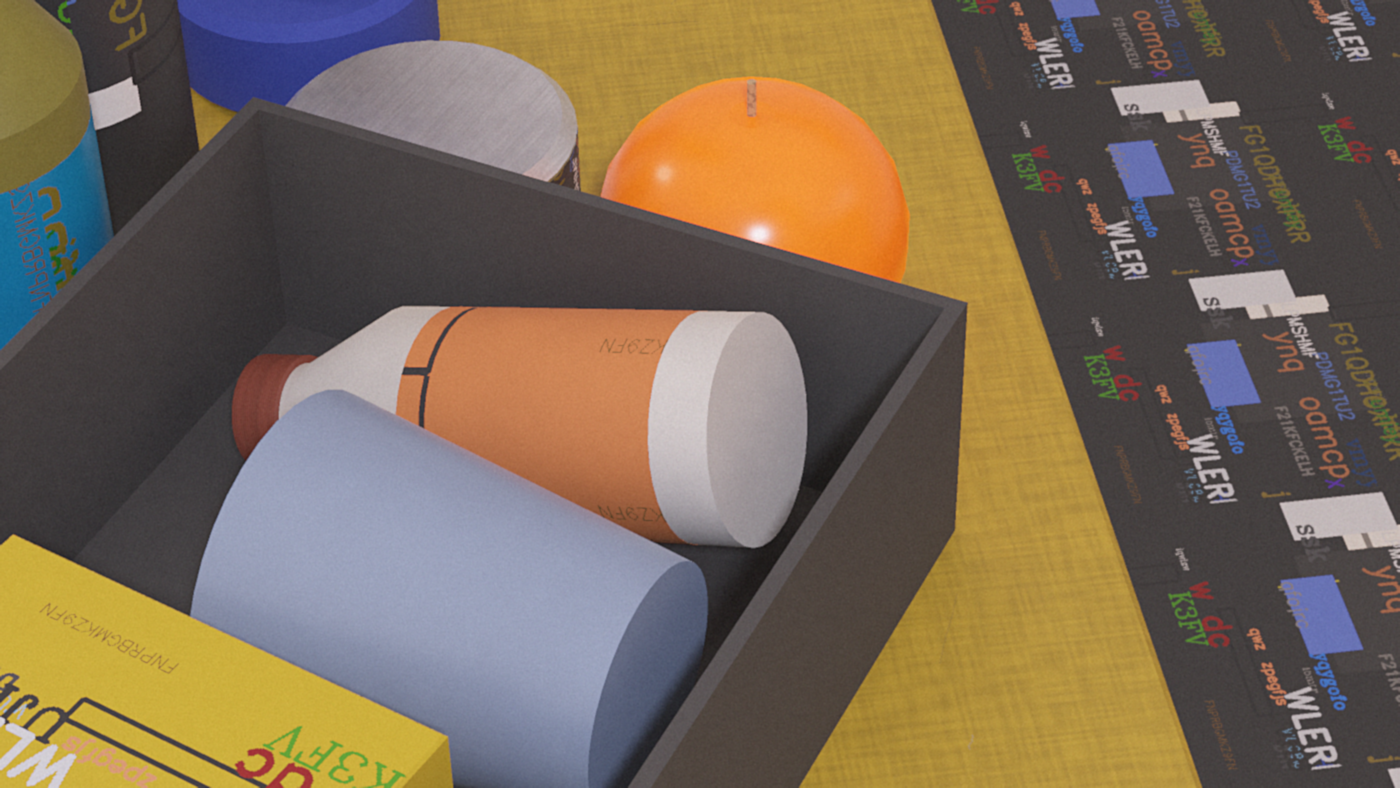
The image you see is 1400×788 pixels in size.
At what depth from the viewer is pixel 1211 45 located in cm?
259.0

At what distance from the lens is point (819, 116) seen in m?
0.800

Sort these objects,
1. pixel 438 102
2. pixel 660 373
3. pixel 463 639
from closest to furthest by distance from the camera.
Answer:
pixel 463 639 → pixel 660 373 → pixel 438 102

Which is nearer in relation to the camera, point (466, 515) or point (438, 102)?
point (466, 515)

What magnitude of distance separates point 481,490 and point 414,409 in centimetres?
6.6

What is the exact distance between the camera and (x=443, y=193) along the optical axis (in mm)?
792

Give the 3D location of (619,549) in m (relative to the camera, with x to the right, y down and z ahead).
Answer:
(-0.018, 0.034, 0.679)

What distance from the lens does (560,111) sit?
0.869 meters

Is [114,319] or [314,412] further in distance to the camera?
[114,319]

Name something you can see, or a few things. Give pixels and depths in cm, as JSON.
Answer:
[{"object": "bottle", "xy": [583, 406], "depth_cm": 72.7}]

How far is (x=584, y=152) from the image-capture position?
0.913 metres

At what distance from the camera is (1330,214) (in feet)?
7.926

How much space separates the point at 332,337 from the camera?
84.6 centimetres

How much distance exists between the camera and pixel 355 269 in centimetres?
82.5

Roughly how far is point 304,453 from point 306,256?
15.3cm

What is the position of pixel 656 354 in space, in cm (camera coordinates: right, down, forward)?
(-1.0, -0.9, 72.5)

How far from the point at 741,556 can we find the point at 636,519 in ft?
0.182

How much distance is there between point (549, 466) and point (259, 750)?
0.124 m
